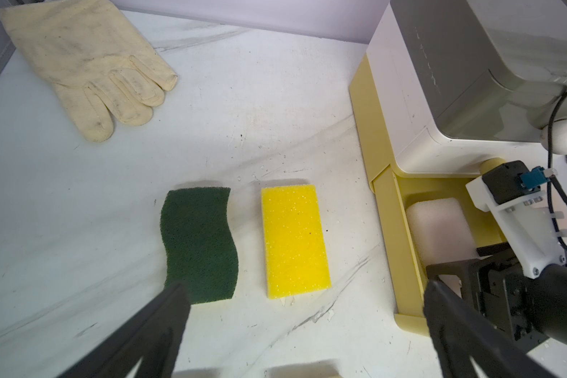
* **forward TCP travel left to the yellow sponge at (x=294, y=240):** 146 millimeters.
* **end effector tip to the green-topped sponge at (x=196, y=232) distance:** 202 millimeters.
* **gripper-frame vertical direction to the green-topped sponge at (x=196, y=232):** Down.
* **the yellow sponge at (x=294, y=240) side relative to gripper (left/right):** Left.
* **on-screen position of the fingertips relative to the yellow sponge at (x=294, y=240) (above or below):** Below.
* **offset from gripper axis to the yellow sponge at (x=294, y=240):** Left: 17 millimeters, down: 117 millimeters.
